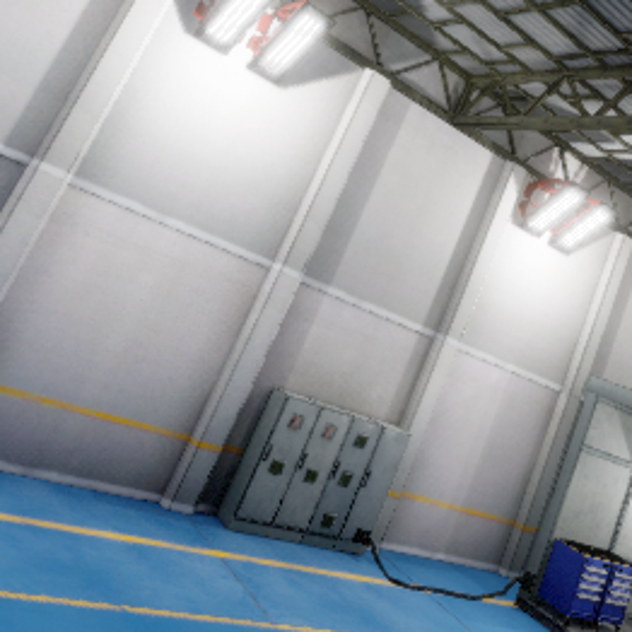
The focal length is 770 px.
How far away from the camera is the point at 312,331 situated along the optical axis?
1469cm

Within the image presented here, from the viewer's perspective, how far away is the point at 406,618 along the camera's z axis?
13026mm

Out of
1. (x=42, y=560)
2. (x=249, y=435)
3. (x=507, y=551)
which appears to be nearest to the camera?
(x=42, y=560)

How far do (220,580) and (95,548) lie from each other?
1.67 metres

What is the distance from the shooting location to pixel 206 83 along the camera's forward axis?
1280 centimetres

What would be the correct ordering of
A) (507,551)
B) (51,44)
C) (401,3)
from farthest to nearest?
(507,551)
(401,3)
(51,44)

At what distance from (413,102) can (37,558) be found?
919 cm

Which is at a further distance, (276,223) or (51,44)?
(276,223)

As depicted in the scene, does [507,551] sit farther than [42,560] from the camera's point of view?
Yes

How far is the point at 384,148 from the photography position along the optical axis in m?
14.5

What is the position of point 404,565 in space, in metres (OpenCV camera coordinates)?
(1.82, 4.49, 15.81)

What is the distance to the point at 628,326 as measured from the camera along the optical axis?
1861 cm

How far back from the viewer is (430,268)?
15570mm

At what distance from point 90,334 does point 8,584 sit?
4.15 meters

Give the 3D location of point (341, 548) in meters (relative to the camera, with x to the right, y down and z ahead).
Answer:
(0.63, 3.94, 15.18)

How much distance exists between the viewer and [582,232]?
1655 centimetres

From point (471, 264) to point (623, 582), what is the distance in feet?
22.4

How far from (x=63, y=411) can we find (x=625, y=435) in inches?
421

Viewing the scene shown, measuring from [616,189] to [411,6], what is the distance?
769 cm

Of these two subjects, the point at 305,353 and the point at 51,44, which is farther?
the point at 305,353

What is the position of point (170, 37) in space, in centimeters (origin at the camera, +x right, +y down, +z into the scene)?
(-229, -446, 1239)

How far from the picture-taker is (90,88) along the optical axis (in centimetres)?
1189

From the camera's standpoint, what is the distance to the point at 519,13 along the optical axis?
11212 mm
